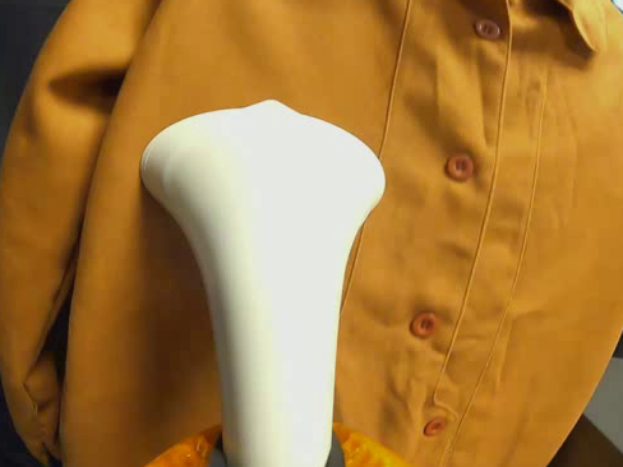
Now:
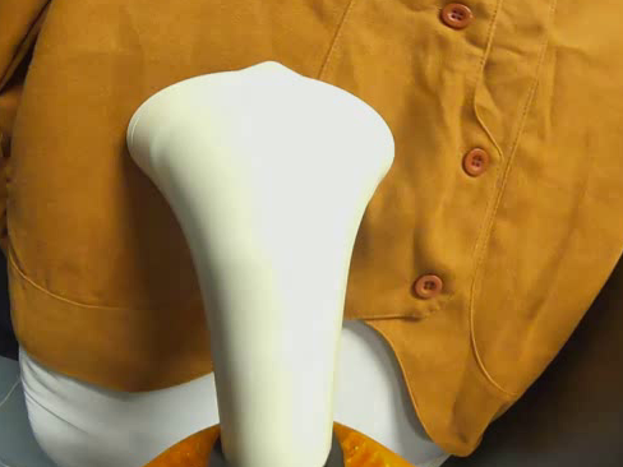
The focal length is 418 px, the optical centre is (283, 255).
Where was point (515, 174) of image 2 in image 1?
[470, 424]
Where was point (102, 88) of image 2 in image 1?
[133, 406]
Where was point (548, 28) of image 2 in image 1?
[508, 299]
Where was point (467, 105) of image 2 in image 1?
[431, 390]
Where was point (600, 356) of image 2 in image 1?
out of view
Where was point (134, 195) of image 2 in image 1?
out of view
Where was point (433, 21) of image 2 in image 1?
[404, 324]
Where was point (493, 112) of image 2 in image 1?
[452, 389]
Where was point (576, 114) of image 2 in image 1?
[526, 365]
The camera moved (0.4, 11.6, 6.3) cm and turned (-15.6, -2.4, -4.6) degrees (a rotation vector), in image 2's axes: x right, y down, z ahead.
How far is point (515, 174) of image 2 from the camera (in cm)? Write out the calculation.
In image 1: (470, 424)
Lens distortion: too large to triangulate
Depth ≈ 18.6 cm
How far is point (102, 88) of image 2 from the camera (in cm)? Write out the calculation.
In image 1: (133, 406)
Lens distortion: too large to triangulate
Depth ≈ 16.2 cm
